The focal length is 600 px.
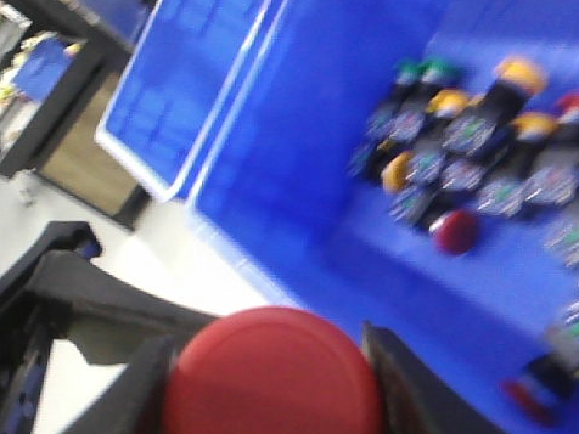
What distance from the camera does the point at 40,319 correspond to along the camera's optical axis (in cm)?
20.5

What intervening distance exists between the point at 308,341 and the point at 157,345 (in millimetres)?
27

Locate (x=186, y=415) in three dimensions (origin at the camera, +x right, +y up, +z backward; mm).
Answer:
(-17, -33, -99)

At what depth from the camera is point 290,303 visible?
0.374m

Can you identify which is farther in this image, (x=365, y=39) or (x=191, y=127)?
(x=191, y=127)

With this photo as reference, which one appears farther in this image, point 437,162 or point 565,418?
point 437,162

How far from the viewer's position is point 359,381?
0.102 m

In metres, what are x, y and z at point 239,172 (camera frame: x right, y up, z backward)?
(-0.048, 0.043, -0.563)

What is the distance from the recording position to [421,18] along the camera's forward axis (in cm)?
60.8

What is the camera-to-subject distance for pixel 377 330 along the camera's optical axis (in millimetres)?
114

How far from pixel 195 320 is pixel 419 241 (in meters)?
0.376

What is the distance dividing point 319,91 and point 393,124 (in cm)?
7.7

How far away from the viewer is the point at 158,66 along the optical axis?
96.3 centimetres

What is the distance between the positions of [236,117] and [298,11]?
0.365 ft

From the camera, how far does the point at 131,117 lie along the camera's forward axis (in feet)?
3.172

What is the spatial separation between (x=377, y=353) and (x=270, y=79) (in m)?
0.476

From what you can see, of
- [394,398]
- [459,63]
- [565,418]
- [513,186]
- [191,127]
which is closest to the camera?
[394,398]

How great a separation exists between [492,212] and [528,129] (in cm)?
6.5

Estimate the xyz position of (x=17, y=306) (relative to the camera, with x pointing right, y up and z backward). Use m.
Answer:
(-0.095, -0.031, -0.205)

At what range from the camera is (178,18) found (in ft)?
3.130

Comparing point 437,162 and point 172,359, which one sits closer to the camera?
point 172,359

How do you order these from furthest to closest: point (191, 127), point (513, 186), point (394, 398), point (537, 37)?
point (191, 127)
point (537, 37)
point (513, 186)
point (394, 398)

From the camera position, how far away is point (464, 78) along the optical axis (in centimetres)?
56.4
